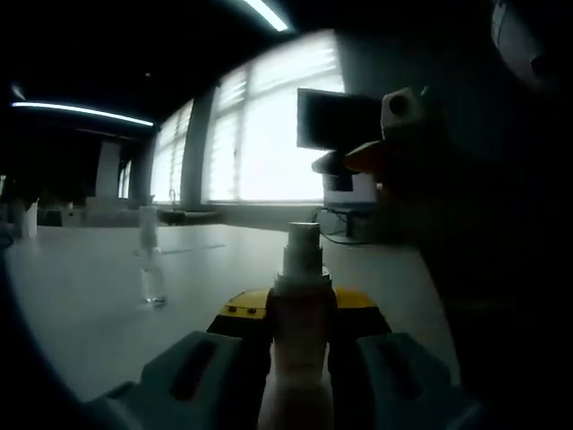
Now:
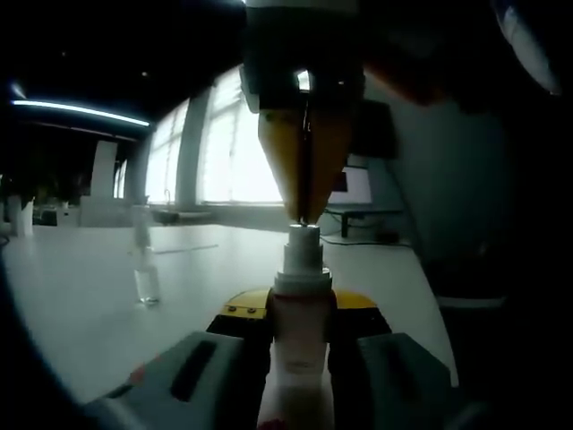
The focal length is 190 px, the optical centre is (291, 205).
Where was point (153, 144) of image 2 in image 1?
[158, 144]
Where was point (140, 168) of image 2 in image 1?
[144, 168]
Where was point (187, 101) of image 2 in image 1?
[191, 101]
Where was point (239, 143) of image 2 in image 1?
[244, 143]
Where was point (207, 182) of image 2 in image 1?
[212, 182]
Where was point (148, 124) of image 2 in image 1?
[152, 124]
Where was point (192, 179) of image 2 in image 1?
[198, 179]
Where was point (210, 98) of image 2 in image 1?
[215, 99]
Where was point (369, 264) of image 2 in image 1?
[373, 264]
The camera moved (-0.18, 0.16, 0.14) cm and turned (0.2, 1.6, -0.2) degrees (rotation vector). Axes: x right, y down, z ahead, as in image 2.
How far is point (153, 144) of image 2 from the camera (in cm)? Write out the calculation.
In image 1: (158, 144)
Lens distortion: too large to triangulate
Depth by eye: about 317.5 cm
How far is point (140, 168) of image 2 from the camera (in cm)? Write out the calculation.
In image 1: (144, 168)
Lens distortion: too large to triangulate
Depth by eye: about 336.9 cm
